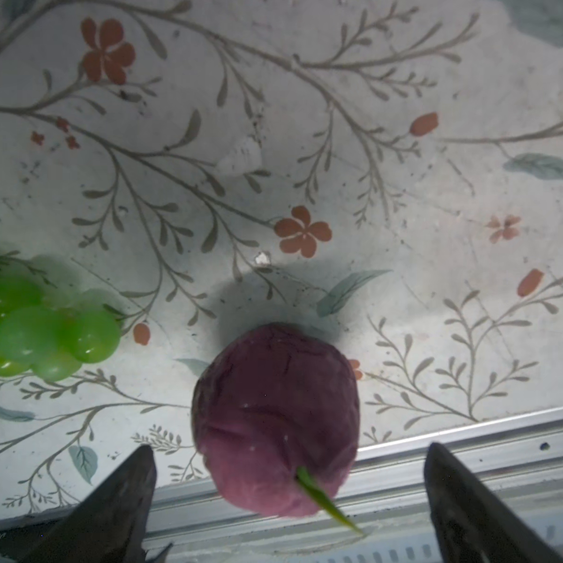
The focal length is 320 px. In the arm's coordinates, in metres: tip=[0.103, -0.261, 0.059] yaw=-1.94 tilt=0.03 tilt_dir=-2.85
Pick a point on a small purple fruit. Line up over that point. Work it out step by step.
Small purple fruit: at (275, 420)
Spot straight below the gripper: (287, 459)
Offset right in the picture: about -0.003 m
Offset up in the picture: about 0.016 m
Picture right, in the arm's axes = (cos(yaw), sin(yaw)) = (cos(-1.94), sin(-1.94)) = (-0.361, -0.933)
Picture up, in the arm's axes = (-sin(yaw), cos(yaw)) = (0.933, -0.361)
Move = offset right * picture right + offset up * picture up = -0.003 * (-0.361, -0.933) + 0.016 * (0.933, -0.361) = (0.016, -0.003) m
Target = tip + move = (0.103, -0.261) + (0.016, -0.003) = (0.119, -0.264) m
Length of the move = sqrt(0.016^2 + (-0.003)^2) = 0.016 m
Lined up before the move (within 0.02 m)? 0.016 < 0.02, so yes
